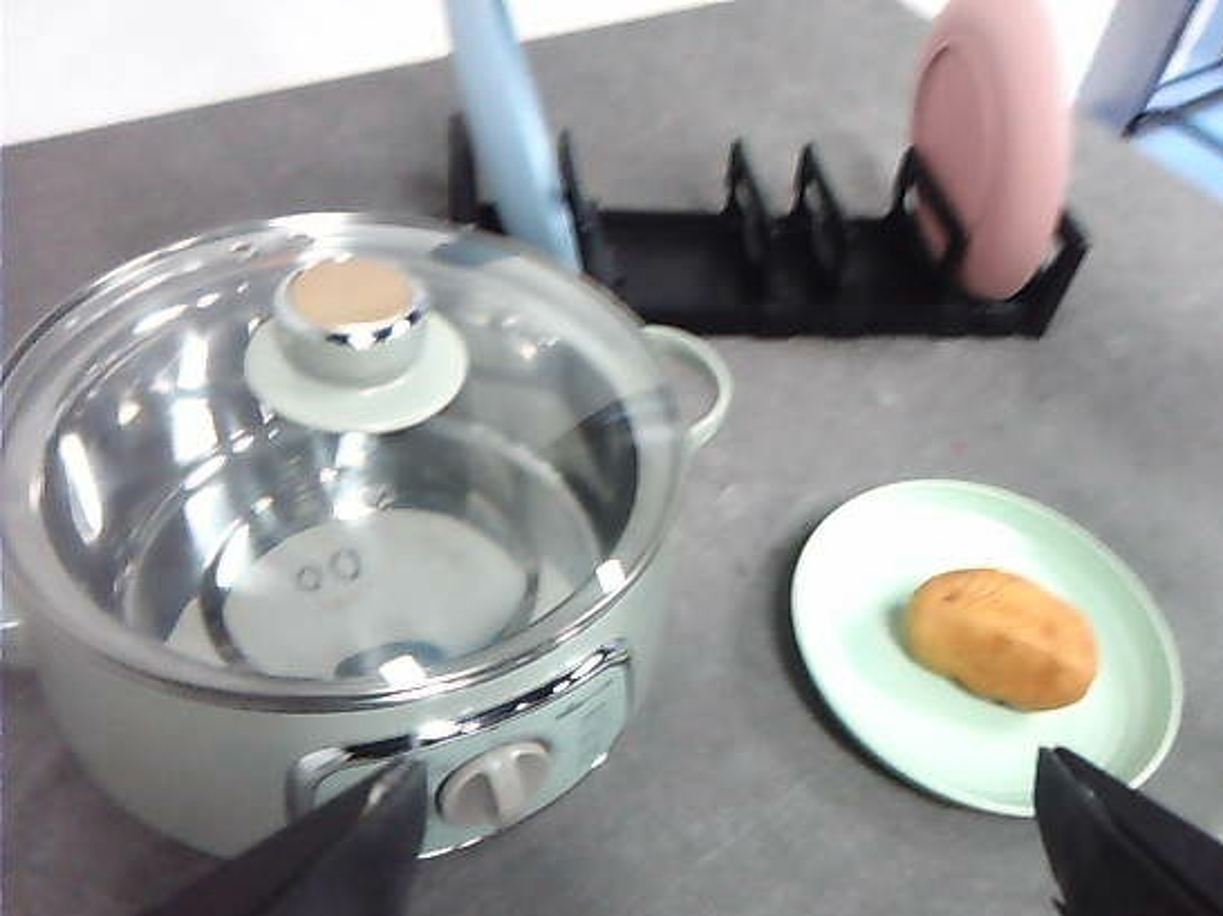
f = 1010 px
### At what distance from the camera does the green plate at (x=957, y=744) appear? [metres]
0.497 m

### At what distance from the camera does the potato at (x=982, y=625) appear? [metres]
0.489 m

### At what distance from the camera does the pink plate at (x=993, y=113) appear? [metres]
0.589 m

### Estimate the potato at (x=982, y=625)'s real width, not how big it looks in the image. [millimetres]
61 mm

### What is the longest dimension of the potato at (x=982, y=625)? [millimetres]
92 mm

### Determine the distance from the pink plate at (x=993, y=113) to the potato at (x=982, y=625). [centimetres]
30.6 cm

